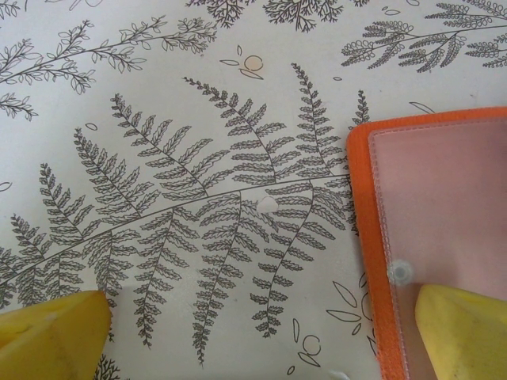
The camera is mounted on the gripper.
the card holder at pixel (x=444, y=214) lateral displacement relative to the gripper - 2.5 inches to the right
gripper approach offset of the card holder at pixel (x=444, y=214) - 0.9 inches
wrist-cam vertical offset from the gripper's centerline to the card holder at pixel (x=444, y=214) - 0.7 inches up
